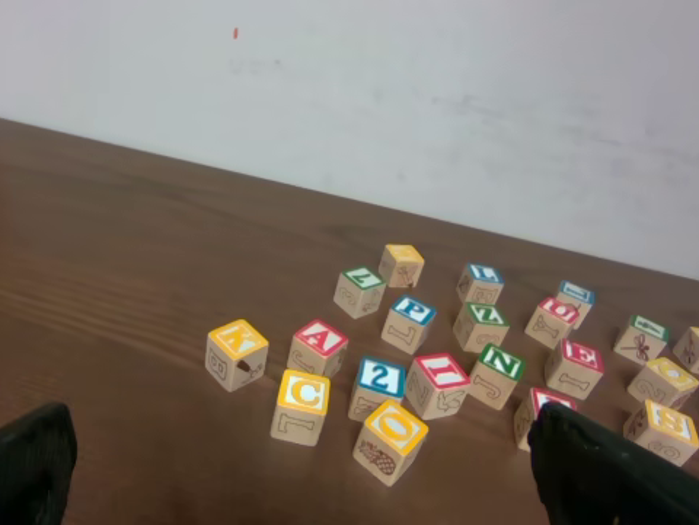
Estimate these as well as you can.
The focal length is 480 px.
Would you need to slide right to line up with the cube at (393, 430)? Yes
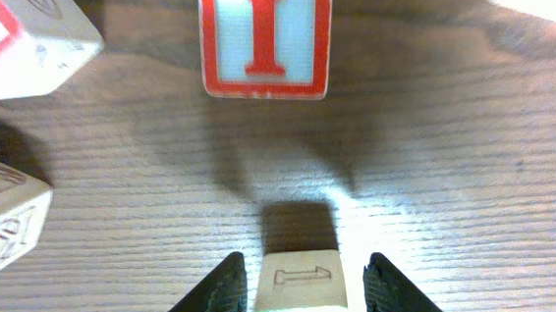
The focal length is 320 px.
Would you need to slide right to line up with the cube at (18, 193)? No
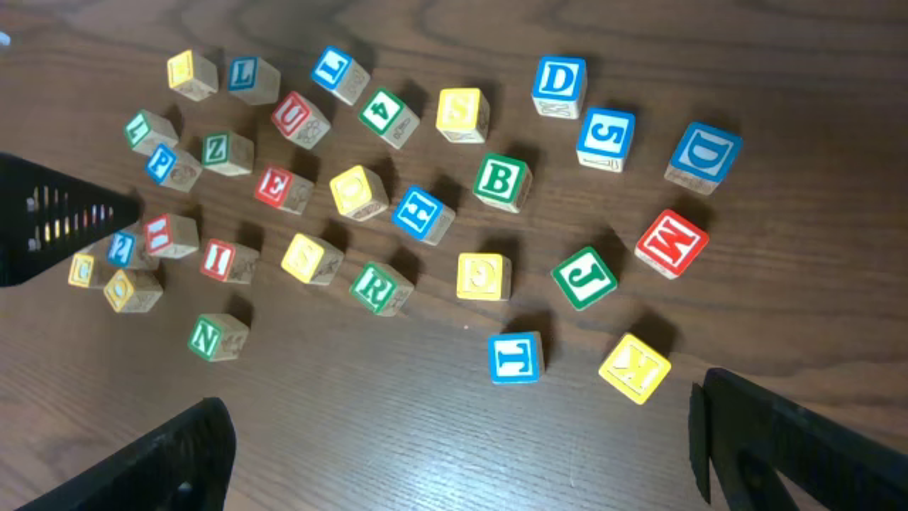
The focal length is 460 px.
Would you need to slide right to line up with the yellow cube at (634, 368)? Yes
